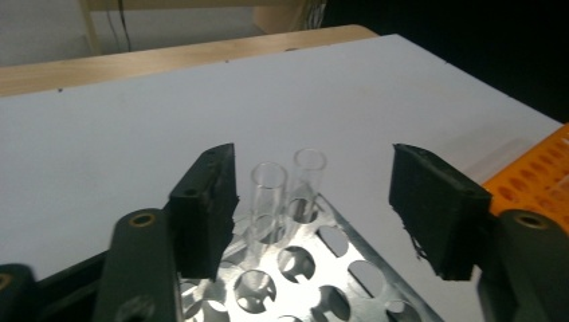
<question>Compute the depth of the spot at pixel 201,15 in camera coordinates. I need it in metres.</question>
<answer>2.205 m</answer>
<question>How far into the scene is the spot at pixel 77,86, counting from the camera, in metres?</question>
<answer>0.318 m</answer>
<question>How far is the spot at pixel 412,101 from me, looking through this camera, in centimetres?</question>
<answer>41.8 cm</answer>
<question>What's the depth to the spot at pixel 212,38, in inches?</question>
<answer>76.8 in</answer>
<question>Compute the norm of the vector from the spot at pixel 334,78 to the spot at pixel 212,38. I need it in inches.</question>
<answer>69.5 in</answer>
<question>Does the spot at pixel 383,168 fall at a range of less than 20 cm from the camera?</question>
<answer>no</answer>
